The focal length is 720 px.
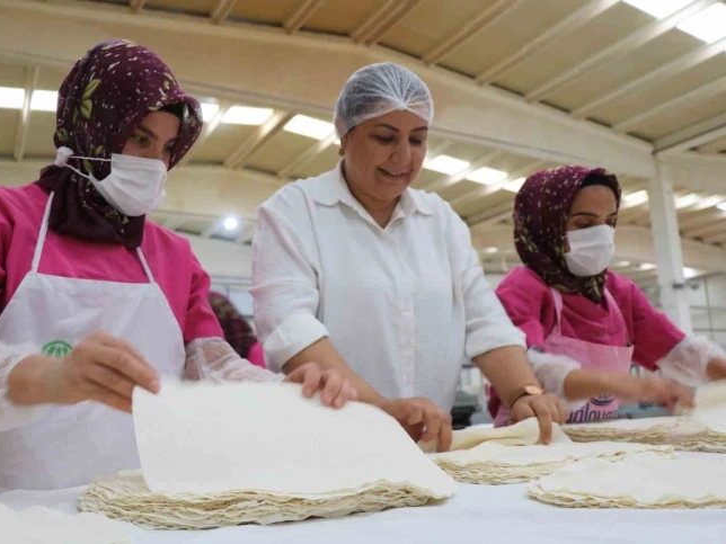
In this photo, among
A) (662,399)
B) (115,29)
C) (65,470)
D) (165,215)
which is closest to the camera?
(65,470)

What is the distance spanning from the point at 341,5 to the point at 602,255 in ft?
13.4

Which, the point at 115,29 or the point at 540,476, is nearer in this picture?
the point at 540,476

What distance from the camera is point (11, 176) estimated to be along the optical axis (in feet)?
24.6

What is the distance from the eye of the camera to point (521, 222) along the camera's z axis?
230cm

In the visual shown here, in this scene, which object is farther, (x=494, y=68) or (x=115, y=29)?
(x=494, y=68)

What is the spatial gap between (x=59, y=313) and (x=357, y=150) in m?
0.80

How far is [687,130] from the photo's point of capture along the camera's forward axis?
25.5 feet

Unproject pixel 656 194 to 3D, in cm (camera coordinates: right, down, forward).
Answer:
(335, -89, 825)

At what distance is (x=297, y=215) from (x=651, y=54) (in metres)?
5.32

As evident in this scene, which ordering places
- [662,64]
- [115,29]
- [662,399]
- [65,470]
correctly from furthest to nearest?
1. [662,64]
2. [115,29]
3. [662,399]
4. [65,470]

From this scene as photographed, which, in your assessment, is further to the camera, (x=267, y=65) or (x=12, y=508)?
(x=267, y=65)

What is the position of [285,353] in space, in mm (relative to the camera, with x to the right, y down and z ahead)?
(-158, 166, 1467)

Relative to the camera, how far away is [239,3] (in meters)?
5.44

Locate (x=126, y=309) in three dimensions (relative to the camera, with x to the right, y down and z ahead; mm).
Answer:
(-456, 72, 1380)

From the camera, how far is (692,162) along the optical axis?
841 centimetres

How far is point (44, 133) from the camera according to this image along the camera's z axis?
7048mm

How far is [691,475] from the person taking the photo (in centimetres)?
96

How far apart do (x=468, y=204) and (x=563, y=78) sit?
12.9 feet

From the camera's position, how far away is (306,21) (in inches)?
229

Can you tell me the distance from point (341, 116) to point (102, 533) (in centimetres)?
132

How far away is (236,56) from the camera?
5.75 metres

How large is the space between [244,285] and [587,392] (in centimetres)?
1012
